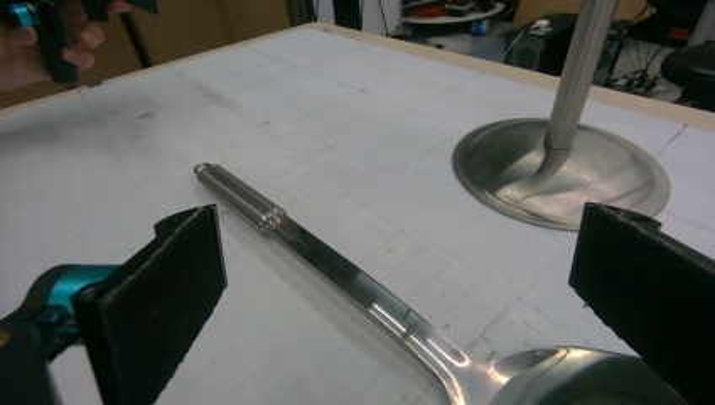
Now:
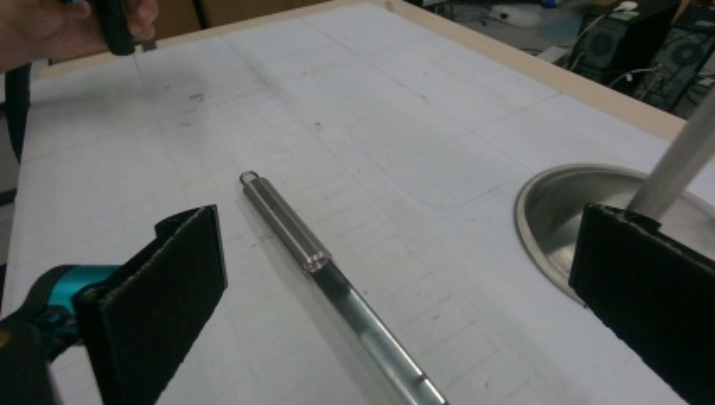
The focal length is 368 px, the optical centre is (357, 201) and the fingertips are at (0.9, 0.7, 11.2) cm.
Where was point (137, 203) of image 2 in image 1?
[91, 205]
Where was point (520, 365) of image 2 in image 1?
[470, 273]
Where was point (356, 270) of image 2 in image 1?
[313, 225]
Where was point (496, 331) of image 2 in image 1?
[447, 251]
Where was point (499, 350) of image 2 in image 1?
[450, 265]
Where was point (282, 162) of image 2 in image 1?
[235, 154]
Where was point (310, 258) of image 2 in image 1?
[265, 215]
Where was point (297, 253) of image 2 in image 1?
[253, 215]
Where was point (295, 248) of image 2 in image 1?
[251, 211]
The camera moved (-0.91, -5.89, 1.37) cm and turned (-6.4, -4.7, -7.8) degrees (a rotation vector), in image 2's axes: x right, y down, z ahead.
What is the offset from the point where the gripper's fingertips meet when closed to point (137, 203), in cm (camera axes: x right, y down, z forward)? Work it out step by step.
Match in image 1: (91, 205)
Lens distortion: small
Without the rotation = (91, 205) rotated by (6.4, 4.7, 7.8) degrees = (137, 132)
Disparity in y = 132 − 203 = -71 px
Pixels from centre = 132 − 201 = -69 px
Depth = (focal length × move down − pixels from centre × move ahead) / disparity = (368 × (-5.89) − (-69) × 1.37) / (-71) = (-2167.52 − (-94.53)) / (-71) = -2072.99 / (-71) = 29.2 cm
Right of the camera ≈ -17.6 cm
Down from the camera ≈ 0.1 cm
Offset = (right, down, depth) − fingertips = (-17.6, 0.1, 29.2) − (0.9, 0.7, 11.2) = (-18.5, -0.6, 18.0) cm
Between the fingers? no
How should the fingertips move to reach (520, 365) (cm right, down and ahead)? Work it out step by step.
Match in image 1: (470, 273)
Lens distortion: small
Without the rotation = (470, 273) rotated by (6.4, 4.7, 7.8) degrees = (493, 249)
Disparity in y = 249 − 365 = -116 px
Pixels from centre = 249 − 201 = 48 px
Depth = (focal length × move down − pixels from centre × move ahead) / disparity = (368 × (-5.89) − 48 × 1.37) / (-116) = (-2167.52 − 65.76) / (-116) = -2233.28 / (-116) = 19.3 cm
Right of the camera = (x − centre x) × depth / focal length = (520 − 357) × 19.3 / 368 = 8.5 cm
Down from the camera = (y − centre y) × depth / focal length = (365 − 201) × 19.3 / 368 = 8.6 cm
Offset = (right, down, depth) − fingertips = (8.5, 8.6, 19.3) − (0.9, 0.7, 11.2) = (7.6, 7.9, 8.1) cm
Between the fingers? no
